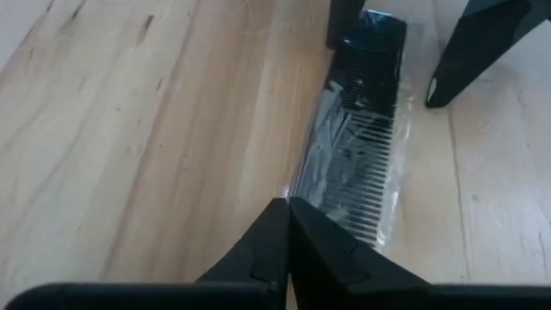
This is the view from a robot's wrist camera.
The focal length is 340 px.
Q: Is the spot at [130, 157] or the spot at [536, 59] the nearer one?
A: the spot at [130, 157]
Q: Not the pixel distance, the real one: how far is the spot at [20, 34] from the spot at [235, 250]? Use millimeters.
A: approximately 118 mm
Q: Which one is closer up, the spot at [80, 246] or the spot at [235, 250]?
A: the spot at [235, 250]
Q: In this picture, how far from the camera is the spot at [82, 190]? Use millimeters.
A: approximately 103 mm
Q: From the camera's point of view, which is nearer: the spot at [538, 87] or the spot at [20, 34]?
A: the spot at [20, 34]
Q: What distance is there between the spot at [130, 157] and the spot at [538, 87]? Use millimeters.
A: approximately 207 mm
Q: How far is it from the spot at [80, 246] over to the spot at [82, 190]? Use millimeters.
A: approximately 17 mm
